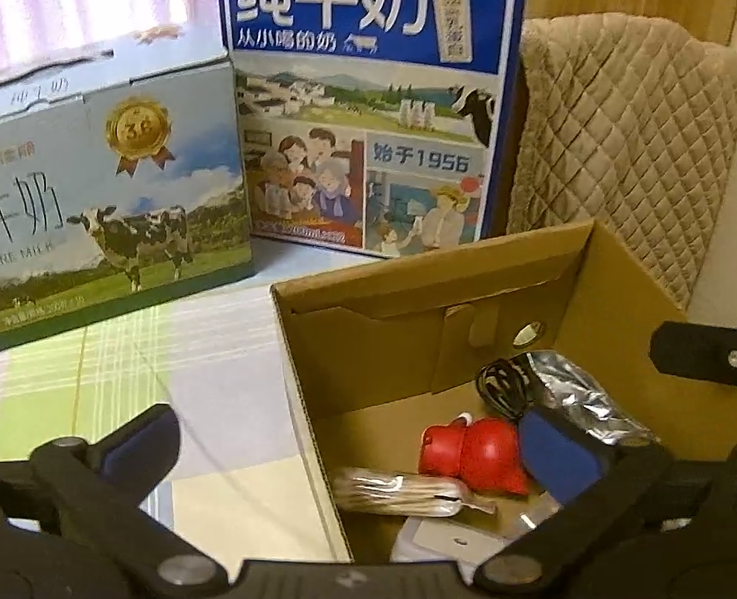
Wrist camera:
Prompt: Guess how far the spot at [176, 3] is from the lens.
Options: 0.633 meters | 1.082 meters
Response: 1.082 meters

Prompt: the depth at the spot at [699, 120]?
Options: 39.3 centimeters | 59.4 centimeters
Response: 59.4 centimeters

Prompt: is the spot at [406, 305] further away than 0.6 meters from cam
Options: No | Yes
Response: No

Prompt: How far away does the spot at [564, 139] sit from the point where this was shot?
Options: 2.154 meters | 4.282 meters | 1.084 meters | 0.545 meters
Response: 0.545 meters

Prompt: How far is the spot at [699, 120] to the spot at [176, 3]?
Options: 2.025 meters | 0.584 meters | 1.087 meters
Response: 1.087 meters

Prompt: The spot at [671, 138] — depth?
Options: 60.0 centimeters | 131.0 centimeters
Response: 60.0 centimeters

